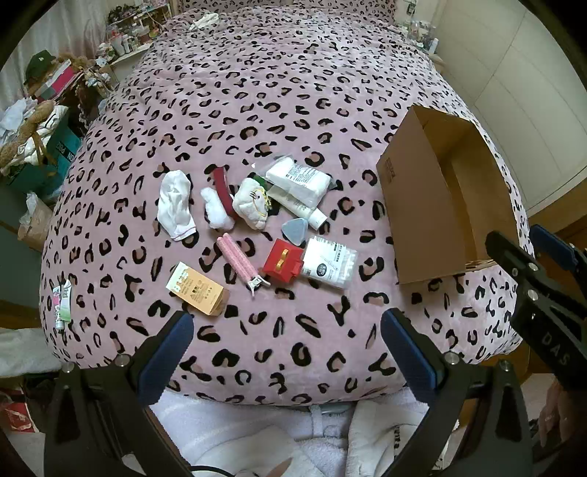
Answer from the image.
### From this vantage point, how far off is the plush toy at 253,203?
The camera is 336 millimeters from the plush toy at 253,203.

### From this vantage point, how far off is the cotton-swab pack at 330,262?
The camera is 327 millimeters from the cotton-swab pack at 330,262.

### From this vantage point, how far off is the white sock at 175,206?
The camera is 333 millimeters from the white sock at 175,206.

